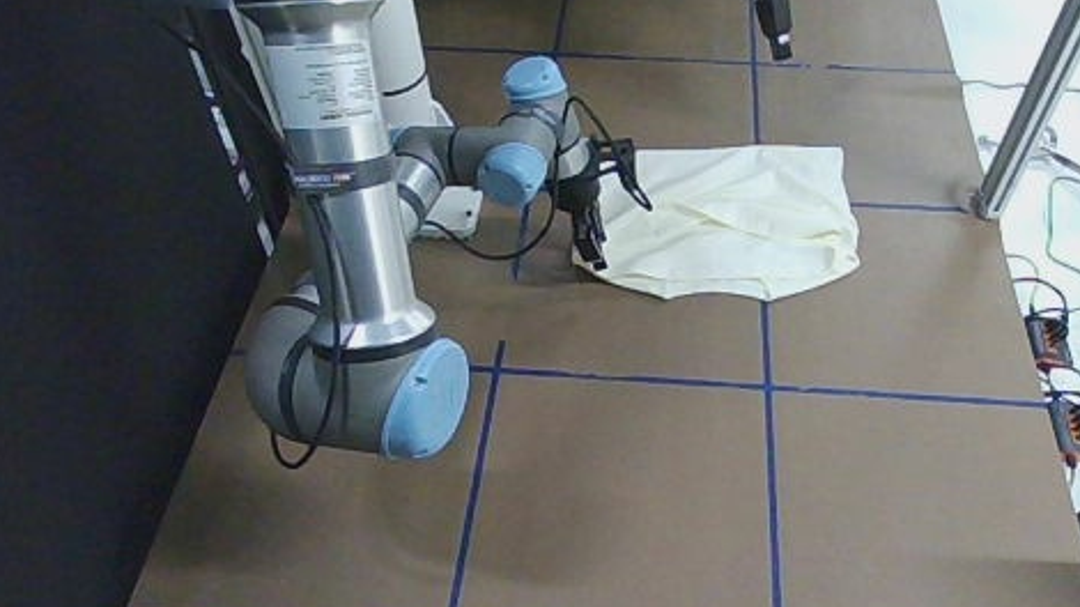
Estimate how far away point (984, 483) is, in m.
1.146
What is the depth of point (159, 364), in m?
1.149
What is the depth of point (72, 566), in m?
0.993
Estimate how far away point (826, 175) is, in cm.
146.7
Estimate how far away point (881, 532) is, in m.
1.106
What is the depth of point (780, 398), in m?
1.225
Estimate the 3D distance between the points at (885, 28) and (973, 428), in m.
1.009
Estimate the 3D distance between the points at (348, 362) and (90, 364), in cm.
45.5
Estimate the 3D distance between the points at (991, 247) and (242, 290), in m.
1.226
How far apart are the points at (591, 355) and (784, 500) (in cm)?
35.7
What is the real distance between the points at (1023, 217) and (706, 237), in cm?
65.1
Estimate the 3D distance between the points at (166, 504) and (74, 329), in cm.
29.1
